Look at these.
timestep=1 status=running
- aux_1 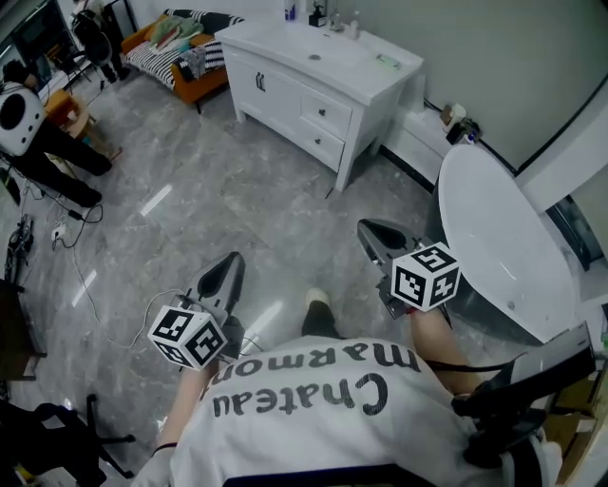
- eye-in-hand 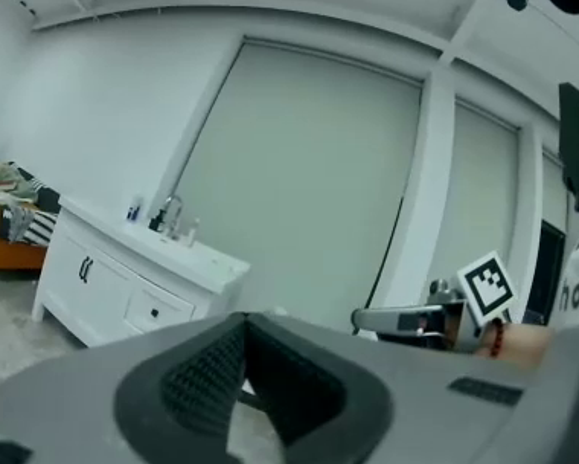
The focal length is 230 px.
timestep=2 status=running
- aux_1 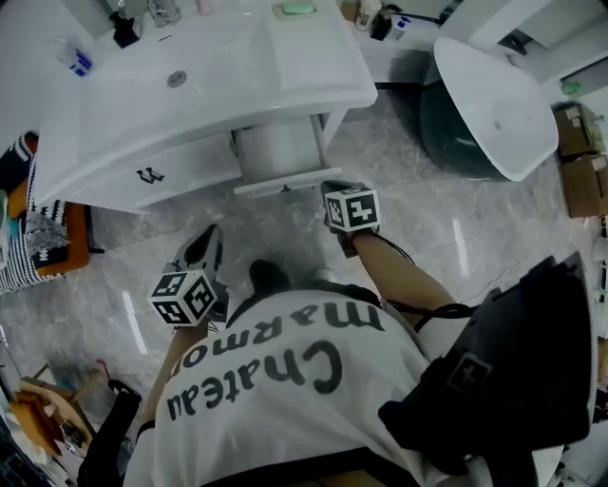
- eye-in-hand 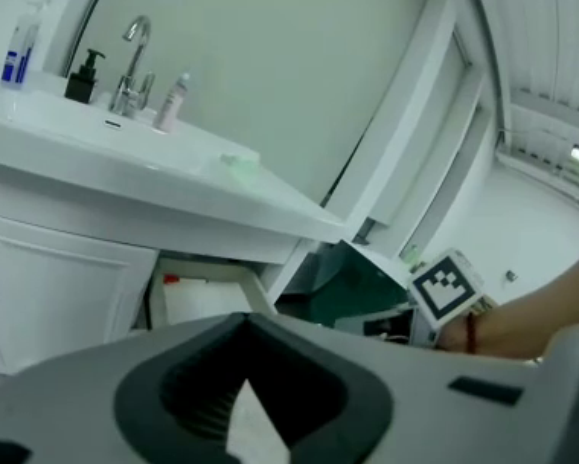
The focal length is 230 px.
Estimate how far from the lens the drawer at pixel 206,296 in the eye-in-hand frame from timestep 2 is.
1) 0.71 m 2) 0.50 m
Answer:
2
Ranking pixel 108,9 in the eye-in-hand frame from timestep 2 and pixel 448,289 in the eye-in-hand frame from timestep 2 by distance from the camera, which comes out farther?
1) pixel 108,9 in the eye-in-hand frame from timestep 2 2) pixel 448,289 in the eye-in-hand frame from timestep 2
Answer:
1
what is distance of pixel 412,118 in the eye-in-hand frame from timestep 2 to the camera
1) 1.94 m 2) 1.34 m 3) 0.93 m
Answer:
2
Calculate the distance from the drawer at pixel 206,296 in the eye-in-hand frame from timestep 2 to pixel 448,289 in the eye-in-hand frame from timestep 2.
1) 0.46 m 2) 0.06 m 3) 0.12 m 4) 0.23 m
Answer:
1
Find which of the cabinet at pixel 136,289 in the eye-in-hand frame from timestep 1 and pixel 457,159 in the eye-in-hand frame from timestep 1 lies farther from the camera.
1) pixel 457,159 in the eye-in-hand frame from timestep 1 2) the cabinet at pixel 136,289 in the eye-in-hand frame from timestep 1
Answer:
1
